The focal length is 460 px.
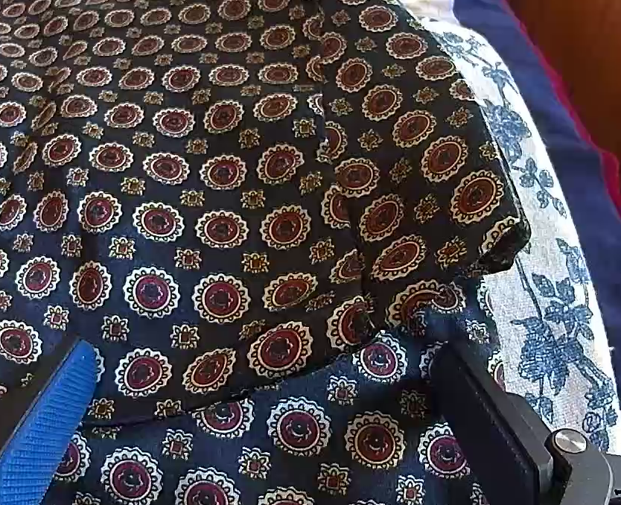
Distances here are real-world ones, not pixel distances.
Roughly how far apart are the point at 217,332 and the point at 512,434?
0.240ft

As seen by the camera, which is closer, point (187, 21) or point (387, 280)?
point (387, 280)

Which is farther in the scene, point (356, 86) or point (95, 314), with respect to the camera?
point (356, 86)

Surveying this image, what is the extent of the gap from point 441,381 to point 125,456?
79mm

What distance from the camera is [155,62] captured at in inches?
6.63

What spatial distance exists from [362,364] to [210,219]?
59mm

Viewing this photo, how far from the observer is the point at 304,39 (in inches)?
6.77

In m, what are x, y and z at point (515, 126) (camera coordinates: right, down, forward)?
(0.093, -0.054, 0.186)

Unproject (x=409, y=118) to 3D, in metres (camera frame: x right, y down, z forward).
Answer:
(0.031, -0.040, 0.134)

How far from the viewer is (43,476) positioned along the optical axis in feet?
0.23

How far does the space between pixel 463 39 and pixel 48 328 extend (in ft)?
0.79

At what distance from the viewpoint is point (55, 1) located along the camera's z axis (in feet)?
0.63

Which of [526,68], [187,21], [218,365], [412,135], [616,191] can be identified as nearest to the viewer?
[218,365]

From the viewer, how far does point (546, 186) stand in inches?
6.52

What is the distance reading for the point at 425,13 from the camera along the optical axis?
797 mm

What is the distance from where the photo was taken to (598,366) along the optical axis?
0.12m

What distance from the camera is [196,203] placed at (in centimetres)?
13.2
